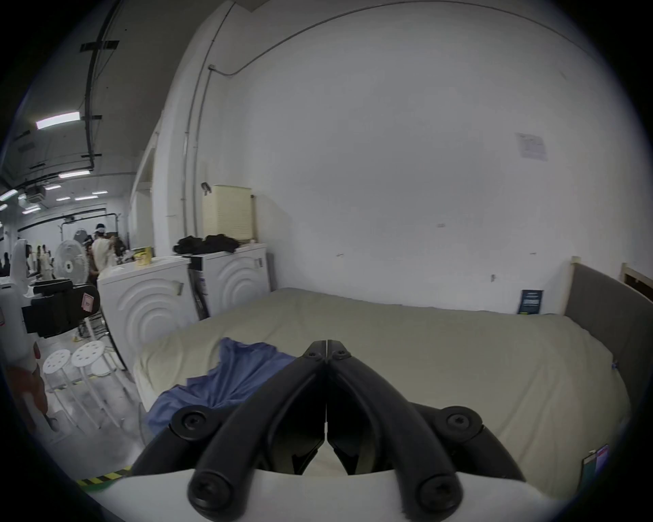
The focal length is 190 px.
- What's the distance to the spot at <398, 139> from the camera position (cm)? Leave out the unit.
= 97.5
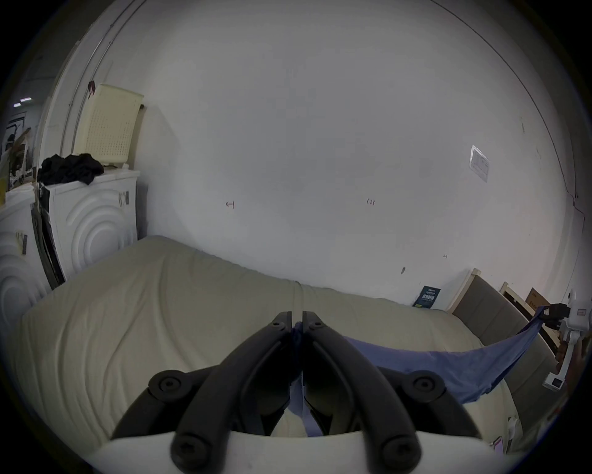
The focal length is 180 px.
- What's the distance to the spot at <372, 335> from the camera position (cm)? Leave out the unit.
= 58.9
